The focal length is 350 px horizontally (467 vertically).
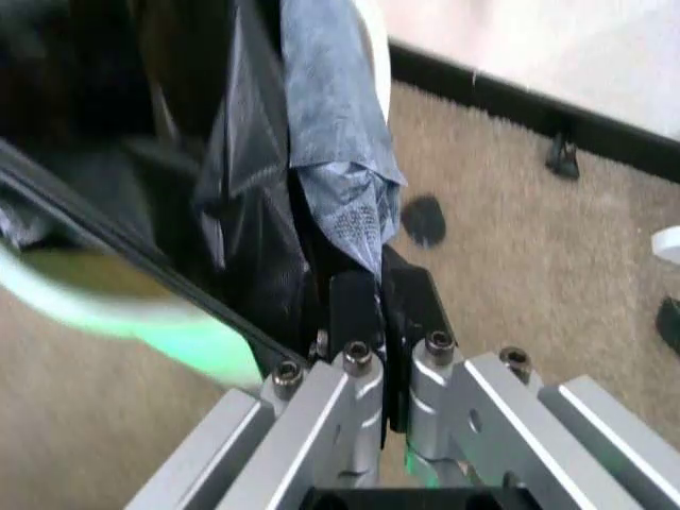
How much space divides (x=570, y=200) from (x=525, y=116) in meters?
0.118

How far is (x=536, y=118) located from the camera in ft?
1.755

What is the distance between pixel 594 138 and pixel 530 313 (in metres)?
0.253

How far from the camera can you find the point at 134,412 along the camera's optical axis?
1.287 feet

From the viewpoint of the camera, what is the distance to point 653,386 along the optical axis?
0.422 metres

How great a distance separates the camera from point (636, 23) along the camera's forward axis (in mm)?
414

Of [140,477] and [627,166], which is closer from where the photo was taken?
[140,477]

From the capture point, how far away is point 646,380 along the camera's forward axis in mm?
423

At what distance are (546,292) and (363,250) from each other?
1.428 ft

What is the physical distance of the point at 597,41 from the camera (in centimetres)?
44.1

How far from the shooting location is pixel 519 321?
1.453 ft

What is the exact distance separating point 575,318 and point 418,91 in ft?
1.111

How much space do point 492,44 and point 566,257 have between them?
249 millimetres

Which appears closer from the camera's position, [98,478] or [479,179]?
[98,478]

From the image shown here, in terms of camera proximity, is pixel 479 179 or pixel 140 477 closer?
pixel 140 477

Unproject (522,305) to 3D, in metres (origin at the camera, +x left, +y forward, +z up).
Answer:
(-0.245, 0.451, -0.047)

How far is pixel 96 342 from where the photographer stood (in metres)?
0.420

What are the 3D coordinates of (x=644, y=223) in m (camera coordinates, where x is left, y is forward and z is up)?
(-0.456, 0.503, 0.038)

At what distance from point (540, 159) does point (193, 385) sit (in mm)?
550

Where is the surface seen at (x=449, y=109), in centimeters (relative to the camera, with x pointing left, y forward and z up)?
(-18.4, 55.4, 17.9)

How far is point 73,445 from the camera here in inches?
14.79
